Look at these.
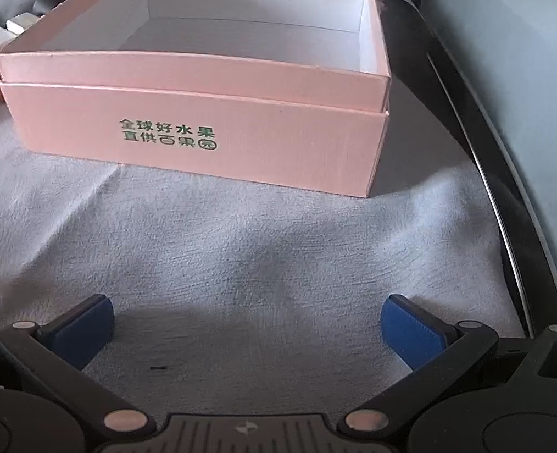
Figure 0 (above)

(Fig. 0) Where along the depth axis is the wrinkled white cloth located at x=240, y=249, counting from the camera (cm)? 17.7 centimeters
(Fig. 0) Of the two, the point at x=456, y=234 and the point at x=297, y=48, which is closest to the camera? the point at x=456, y=234
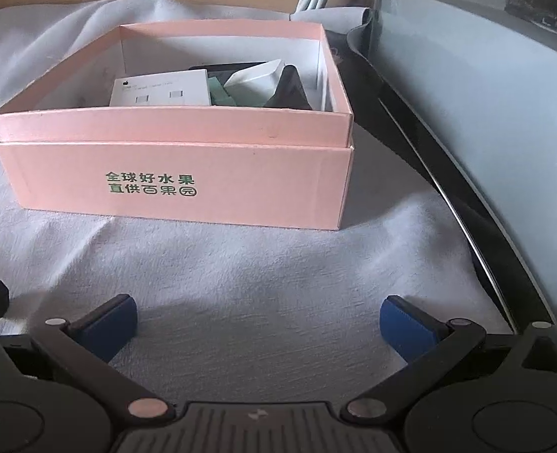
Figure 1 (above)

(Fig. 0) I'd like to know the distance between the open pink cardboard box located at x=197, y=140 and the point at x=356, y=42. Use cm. 19.1 centimeters
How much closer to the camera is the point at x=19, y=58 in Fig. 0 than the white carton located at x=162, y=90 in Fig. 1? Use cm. 6.2 centimeters
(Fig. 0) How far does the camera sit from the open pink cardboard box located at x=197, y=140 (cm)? 18.9 centimeters
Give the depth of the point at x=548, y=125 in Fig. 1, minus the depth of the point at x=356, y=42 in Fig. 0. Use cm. -19.1 centimeters
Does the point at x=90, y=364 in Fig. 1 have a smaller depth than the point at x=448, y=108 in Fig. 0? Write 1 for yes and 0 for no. 1
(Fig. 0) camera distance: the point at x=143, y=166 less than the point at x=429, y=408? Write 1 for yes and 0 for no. 0
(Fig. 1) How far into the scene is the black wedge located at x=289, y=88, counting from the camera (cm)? 22.0 centimeters
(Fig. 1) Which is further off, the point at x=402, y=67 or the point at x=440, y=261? the point at x=402, y=67
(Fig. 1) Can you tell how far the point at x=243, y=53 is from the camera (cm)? 31.2 centimeters
